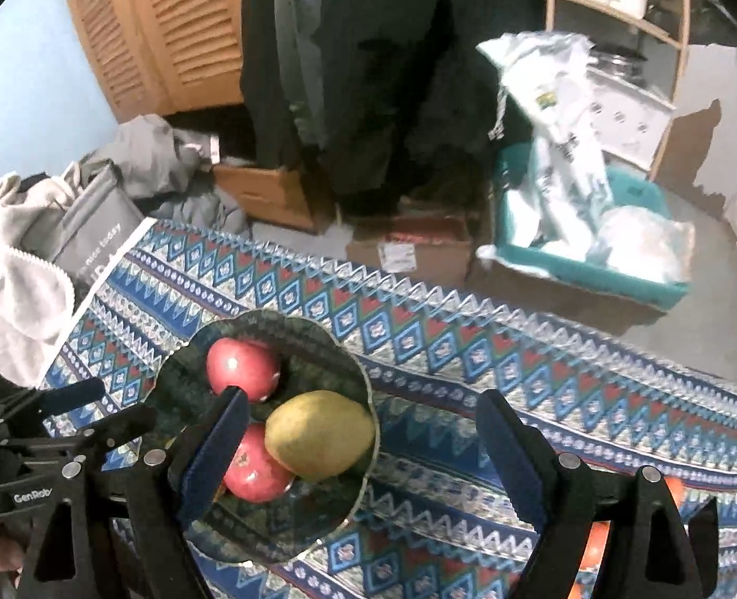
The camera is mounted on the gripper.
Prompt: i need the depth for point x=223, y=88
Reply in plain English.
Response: Point x=223, y=88 appears at a camera distance of 57.4 centimeters.

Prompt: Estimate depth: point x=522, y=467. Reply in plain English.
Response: The estimated depth of point x=522, y=467 from the camera is 7.2 centimeters.

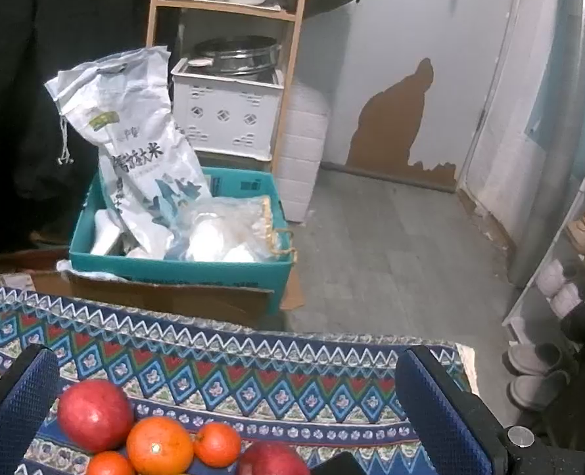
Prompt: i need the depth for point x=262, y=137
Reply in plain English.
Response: Point x=262, y=137 appears at a camera distance of 81.7 centimeters.

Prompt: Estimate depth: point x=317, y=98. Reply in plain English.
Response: The estimated depth of point x=317, y=98 from the camera is 112.6 centimeters.

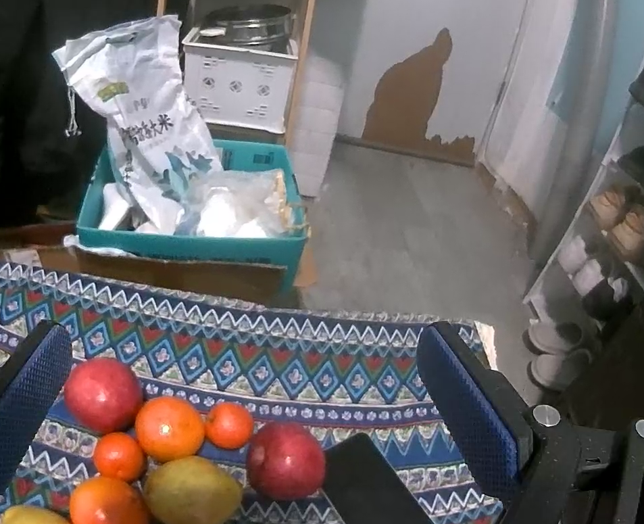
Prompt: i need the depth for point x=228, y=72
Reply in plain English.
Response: Point x=228, y=72 appears at a camera distance of 71.7 centimeters.

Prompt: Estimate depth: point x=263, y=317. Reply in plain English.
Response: The estimated depth of point x=263, y=317 from the camera is 46.4 centimeters.

